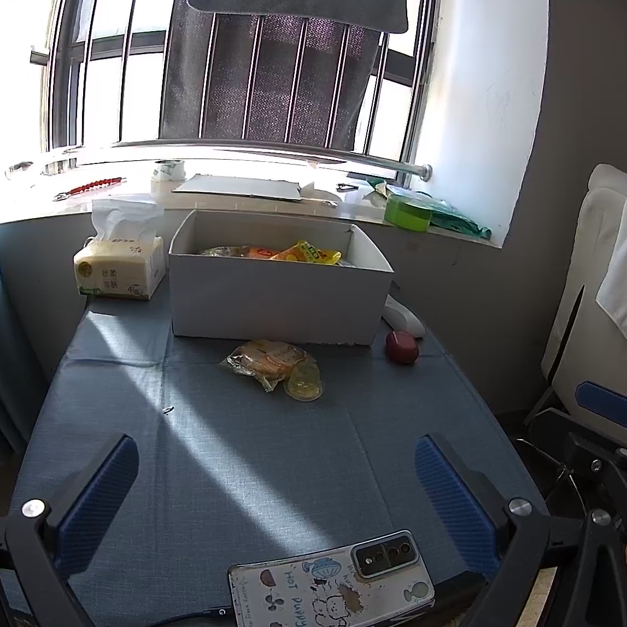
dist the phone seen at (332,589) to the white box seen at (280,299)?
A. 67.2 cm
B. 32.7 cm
B
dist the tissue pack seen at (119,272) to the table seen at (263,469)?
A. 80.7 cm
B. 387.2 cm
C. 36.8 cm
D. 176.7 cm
C
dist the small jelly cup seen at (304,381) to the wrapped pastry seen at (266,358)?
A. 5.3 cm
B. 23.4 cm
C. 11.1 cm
A
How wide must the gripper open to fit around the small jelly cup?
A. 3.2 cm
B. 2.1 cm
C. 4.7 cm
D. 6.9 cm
C
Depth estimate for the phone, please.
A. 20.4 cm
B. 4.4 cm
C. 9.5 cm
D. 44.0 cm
A
